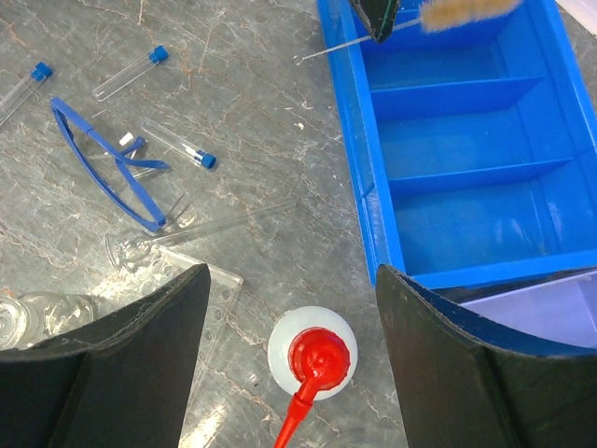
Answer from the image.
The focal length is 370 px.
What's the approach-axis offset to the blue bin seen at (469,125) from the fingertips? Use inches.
9.7 in
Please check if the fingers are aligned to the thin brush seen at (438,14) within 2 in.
no
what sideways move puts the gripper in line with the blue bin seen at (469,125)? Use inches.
7.3 in right
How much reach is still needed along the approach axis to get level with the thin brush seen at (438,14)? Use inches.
9.1 in
